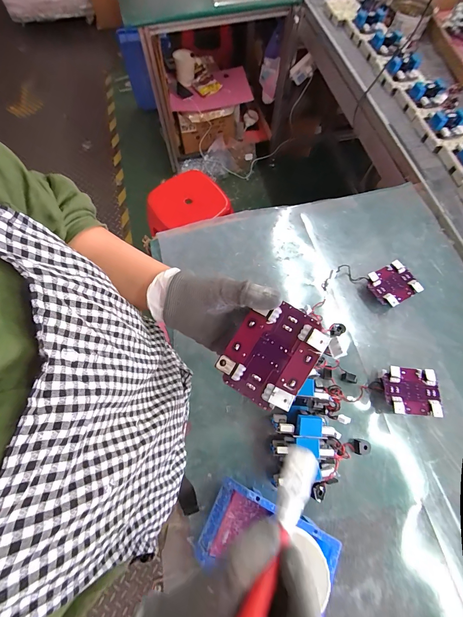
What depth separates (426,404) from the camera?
50.5cm

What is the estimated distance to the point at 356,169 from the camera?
172.3cm

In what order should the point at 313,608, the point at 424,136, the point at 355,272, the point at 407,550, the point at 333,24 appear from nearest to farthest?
1. the point at 313,608
2. the point at 407,550
3. the point at 355,272
4. the point at 424,136
5. the point at 333,24

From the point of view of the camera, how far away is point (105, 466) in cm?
19.1

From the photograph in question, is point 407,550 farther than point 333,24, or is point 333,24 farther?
point 333,24

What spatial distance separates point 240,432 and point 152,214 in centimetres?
96.4

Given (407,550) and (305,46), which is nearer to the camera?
(407,550)

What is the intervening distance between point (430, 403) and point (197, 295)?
47.9 centimetres

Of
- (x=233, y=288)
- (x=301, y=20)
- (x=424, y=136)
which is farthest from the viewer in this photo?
(x=301, y=20)

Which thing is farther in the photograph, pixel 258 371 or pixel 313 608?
pixel 258 371

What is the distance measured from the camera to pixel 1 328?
15.6 cm

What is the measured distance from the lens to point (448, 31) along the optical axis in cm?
96.7

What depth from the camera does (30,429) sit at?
14.6 centimetres

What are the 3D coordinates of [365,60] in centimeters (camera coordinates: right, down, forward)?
(44.8, -83.0, 94.9)

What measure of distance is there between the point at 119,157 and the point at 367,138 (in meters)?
1.541

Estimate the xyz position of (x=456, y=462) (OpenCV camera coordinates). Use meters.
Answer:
(0.390, 0.268, 0.491)

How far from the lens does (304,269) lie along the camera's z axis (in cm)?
64.9

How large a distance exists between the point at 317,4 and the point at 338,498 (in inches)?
63.30

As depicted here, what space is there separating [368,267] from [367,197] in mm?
232

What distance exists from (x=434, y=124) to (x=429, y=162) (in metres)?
0.096

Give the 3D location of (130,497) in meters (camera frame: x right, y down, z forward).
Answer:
(-0.076, 0.144, 0.215)

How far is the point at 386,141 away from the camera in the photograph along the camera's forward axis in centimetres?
86.0

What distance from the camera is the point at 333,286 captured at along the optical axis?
2.049ft
